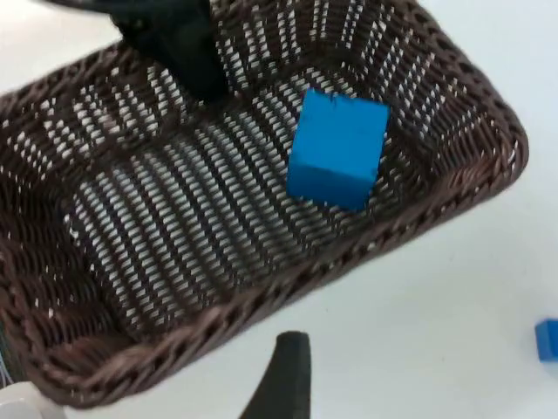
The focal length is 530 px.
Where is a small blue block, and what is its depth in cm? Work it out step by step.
Position in the image: (547, 329)
Edge pixels: (546, 319), (546, 360)
Size in the image = 360 - 319 = 41 px
Physical size ≈ 3.3 cm
Distance from the camera = focal length * physical size / size in the image = 530 * 3.3 / 41 = 42.7 cm
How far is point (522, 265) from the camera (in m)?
0.47
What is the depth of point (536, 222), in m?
0.49
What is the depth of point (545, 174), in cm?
50.6
